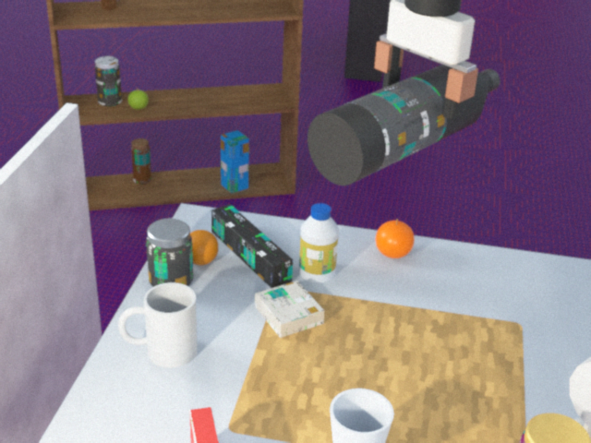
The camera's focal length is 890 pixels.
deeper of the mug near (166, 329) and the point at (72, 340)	The point at (72, 340).
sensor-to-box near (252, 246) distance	1.38 metres.
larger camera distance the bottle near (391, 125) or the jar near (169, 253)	The jar.
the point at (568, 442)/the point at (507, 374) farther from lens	The point at (507, 374).
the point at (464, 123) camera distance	1.13 metres.
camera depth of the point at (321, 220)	1.34 metres.
